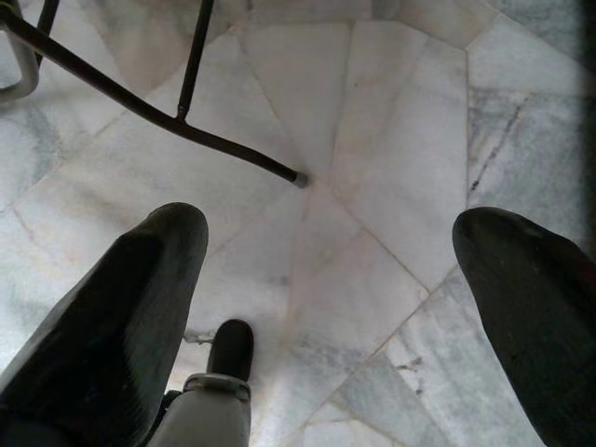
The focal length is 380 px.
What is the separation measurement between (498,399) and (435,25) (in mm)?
738

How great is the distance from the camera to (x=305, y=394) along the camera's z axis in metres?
0.64

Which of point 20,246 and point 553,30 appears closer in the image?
point 20,246

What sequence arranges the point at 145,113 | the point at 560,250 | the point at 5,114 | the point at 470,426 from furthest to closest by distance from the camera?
the point at 5,114
the point at 470,426
the point at 145,113
the point at 560,250

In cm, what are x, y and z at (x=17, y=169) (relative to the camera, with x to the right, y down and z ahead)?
(-53.7, -10.2, 71.4)

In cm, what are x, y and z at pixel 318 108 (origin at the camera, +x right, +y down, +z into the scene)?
(4.1, -22.3, 73.7)

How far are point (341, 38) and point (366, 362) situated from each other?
0.64 meters

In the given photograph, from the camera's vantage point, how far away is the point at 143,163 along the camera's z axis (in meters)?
0.71

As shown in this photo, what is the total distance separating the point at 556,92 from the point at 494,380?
58.7 cm

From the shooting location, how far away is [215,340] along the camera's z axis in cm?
63.6

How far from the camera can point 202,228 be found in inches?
4.04

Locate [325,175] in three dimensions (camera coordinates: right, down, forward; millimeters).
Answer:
(51, -88, 710)

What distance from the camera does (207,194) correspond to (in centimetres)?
69.9

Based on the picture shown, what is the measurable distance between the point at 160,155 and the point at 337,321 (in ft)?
1.48

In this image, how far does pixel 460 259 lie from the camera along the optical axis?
0.10m

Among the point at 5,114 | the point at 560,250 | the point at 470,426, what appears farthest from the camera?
the point at 5,114

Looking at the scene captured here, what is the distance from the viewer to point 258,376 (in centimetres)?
64.4

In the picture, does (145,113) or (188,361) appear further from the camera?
(188,361)

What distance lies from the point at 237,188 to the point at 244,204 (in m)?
0.03

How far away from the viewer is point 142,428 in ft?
0.28

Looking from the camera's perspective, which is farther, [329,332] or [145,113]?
[329,332]

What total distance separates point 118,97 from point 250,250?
323 mm

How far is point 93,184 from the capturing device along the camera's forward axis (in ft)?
2.31
